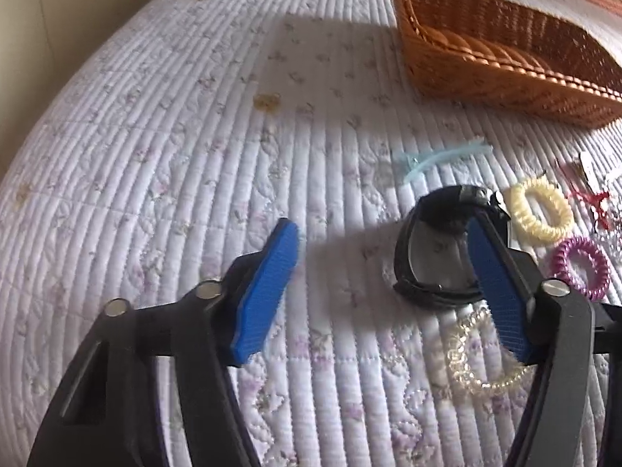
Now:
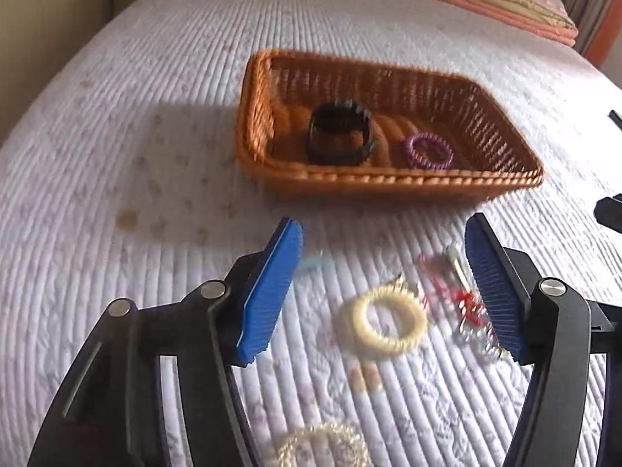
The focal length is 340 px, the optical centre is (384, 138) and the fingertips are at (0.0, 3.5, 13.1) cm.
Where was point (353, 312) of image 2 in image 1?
[511, 199]
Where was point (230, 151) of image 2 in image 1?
[370, 55]
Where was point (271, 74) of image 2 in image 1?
out of view
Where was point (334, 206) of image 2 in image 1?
[475, 109]
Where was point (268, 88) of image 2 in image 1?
[409, 2]
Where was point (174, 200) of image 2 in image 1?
[320, 89]
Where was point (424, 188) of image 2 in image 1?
[560, 96]
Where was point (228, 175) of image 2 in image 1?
[373, 74]
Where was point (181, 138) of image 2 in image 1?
[318, 42]
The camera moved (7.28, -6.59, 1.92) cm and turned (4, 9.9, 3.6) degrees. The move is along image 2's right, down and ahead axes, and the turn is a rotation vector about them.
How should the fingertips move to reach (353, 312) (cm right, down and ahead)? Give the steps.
Match in image 1: (511, 199)
Lens distortion: too large to triangulate
Estimated depth ≈ 21.1 cm
Right of the camera ≈ -2.1 cm
Down from the camera ≈ 12.0 cm
From the fingertips = (right, down, depth) - fingertips = (-2.1, 12.0, 21.1) - (0.0, 3.5, 13.1) = (-2.1, 8.5, 8.0) cm
Would closing now pinch that exact spot? no
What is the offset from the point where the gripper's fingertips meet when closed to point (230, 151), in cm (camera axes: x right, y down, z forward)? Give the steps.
Match in image 1: (370, 55)
Lens distortion: too large to triangulate
Estimated depth ≈ 29.7 cm
Right of the camera ≈ -14.5 cm
Down from the camera ≈ 1.3 cm
From the fingertips = (right, down, depth) - fingertips = (-14.5, 1.3, 29.7) - (0.0, 3.5, 13.1) = (-14.5, -2.2, 16.6) cm
Would closing now pinch that exact spot? no
